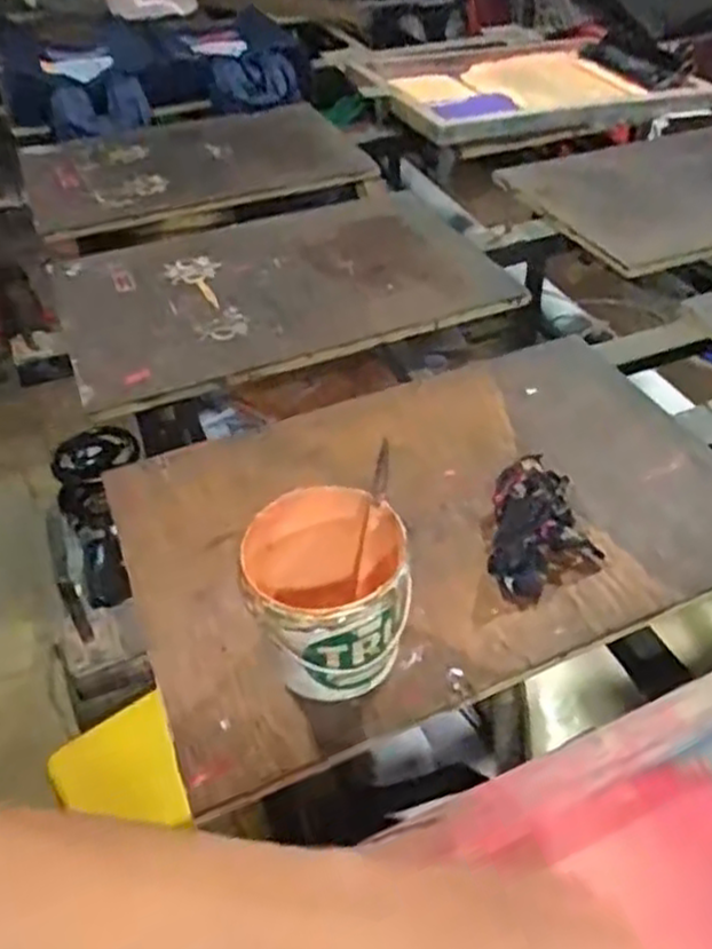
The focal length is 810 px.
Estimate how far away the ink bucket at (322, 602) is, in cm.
63.7
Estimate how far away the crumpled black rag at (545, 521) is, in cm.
76.7
